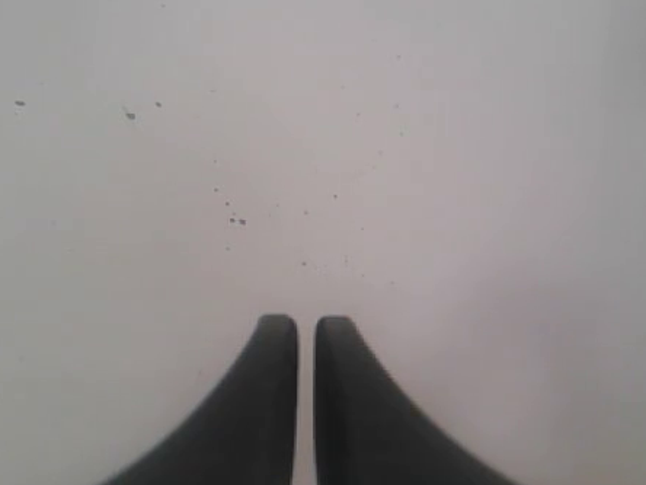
Between the spot at pixel (294, 48) and the spot at pixel (488, 450), the nearer to the camera turns out to be the spot at pixel (294, 48).
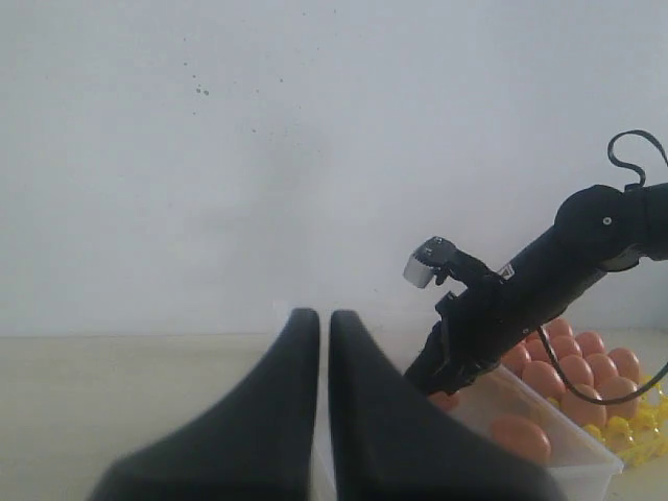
Between the spot at pixel (24, 461) and the spot at pixel (407, 330), the nearer to the camera turns out to be the spot at pixel (24, 461).
